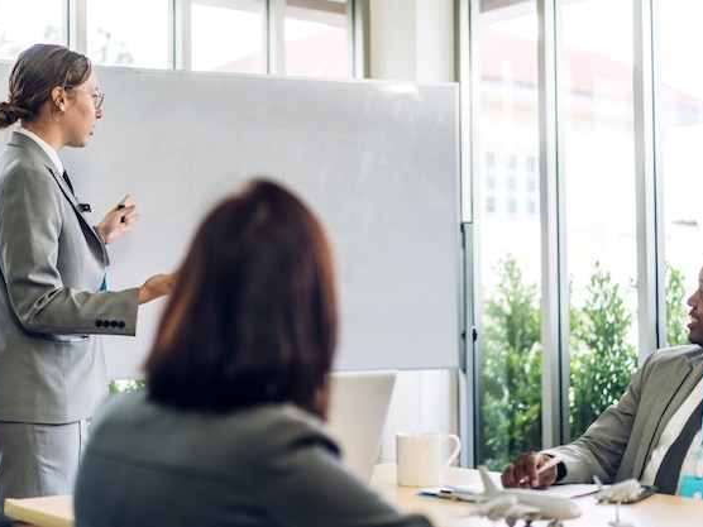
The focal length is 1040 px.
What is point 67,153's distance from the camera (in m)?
3.60

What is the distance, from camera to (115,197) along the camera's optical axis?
365cm

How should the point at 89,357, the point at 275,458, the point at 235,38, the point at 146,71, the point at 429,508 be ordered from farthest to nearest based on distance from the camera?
the point at 235,38
the point at 146,71
the point at 89,357
the point at 429,508
the point at 275,458

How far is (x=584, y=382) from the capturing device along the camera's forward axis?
14.4 ft

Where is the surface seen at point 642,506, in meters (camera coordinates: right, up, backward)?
(0.58, -0.48, -2.07)

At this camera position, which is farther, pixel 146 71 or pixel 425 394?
pixel 425 394

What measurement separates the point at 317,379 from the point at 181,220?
9.06ft

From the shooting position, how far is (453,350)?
160 inches

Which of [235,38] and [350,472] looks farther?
[235,38]

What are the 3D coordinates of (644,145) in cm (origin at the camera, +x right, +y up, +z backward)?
(114, 46, -406)

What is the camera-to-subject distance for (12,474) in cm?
239

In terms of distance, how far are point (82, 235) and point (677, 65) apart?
2.46 meters

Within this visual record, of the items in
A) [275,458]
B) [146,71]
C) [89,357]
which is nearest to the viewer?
[275,458]

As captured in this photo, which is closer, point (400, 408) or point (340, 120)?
point (340, 120)

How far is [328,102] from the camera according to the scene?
3972 mm

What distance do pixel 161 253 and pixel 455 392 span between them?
1699 millimetres

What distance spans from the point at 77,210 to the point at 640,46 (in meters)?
2.45

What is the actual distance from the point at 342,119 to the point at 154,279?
5.47 ft

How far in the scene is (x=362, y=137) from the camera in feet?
13.2

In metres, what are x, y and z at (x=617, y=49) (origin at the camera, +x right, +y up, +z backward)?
(1.08, 0.87, -4.22)

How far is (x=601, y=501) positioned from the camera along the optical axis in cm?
187

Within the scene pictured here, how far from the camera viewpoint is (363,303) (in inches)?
157

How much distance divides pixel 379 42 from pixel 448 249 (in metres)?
1.31
